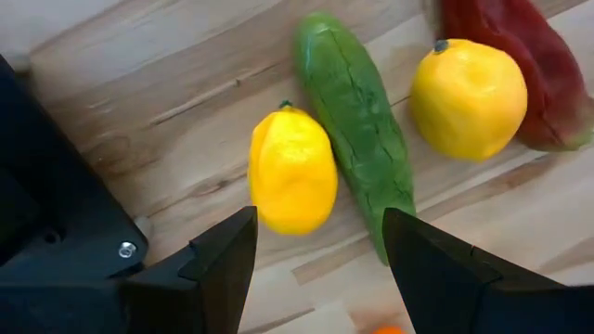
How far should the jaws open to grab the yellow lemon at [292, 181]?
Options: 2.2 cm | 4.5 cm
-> 4.5 cm
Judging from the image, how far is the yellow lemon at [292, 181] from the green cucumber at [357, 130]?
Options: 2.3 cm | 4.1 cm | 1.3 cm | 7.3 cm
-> 4.1 cm
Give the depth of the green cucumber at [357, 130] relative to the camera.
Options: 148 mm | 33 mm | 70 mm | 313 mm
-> 148 mm
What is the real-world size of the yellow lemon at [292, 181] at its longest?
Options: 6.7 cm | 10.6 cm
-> 6.7 cm
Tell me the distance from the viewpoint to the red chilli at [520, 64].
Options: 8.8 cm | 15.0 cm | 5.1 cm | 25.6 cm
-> 15.0 cm
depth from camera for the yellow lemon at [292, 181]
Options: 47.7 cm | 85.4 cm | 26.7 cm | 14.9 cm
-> 14.9 cm
